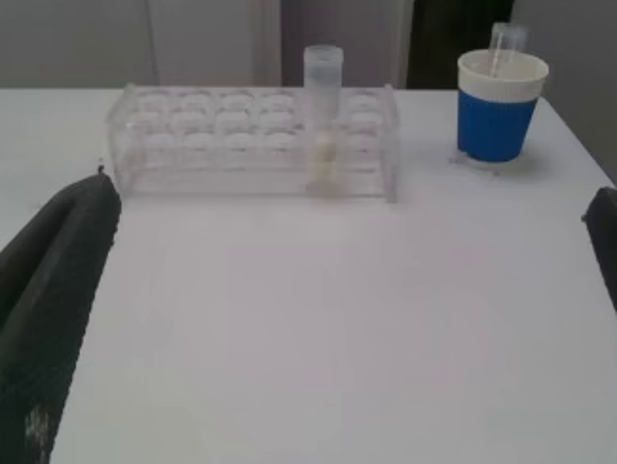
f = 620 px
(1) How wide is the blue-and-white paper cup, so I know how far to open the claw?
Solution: approx. 0.062 m
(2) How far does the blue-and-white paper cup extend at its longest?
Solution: approx. 0.089 m
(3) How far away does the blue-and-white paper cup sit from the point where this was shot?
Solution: approx. 0.525 m
